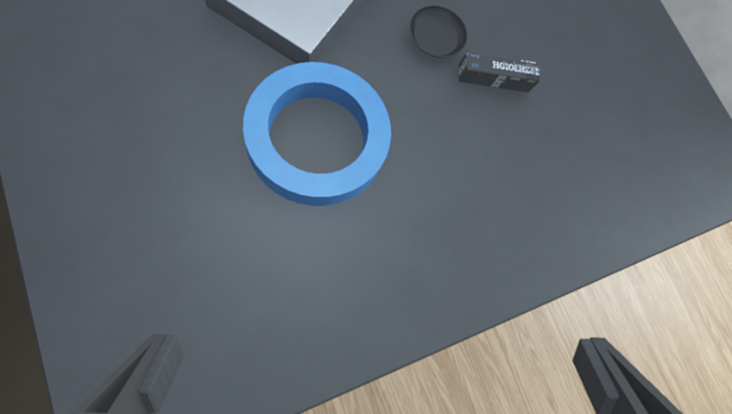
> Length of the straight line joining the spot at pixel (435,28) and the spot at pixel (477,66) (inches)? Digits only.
2.3
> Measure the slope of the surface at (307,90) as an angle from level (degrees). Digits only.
90
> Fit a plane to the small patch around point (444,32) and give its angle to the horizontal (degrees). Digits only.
0
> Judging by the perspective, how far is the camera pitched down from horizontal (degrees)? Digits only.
71
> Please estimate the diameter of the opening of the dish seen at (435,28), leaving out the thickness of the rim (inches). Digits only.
2.1
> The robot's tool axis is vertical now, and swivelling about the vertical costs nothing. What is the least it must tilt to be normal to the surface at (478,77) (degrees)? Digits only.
90
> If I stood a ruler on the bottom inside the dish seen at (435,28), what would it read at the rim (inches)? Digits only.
0.3
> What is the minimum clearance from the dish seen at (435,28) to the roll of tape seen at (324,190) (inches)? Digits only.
2.7
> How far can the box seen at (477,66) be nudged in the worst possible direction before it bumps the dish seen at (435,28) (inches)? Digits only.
0.2
